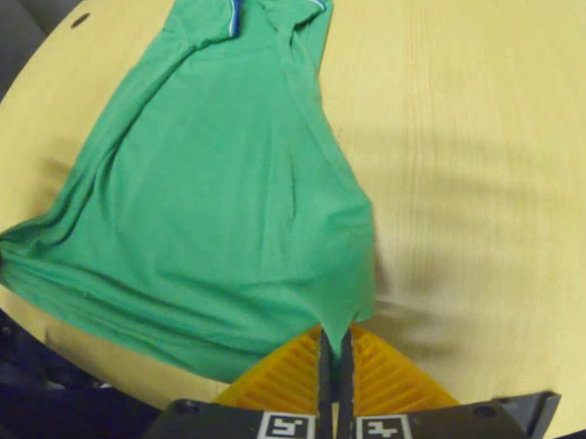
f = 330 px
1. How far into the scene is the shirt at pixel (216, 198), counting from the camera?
approx. 9.9 in
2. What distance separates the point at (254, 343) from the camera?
approx. 8.1 in
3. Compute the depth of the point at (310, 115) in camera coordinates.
approx. 10.0 in
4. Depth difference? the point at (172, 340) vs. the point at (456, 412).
approx. 6.0 in
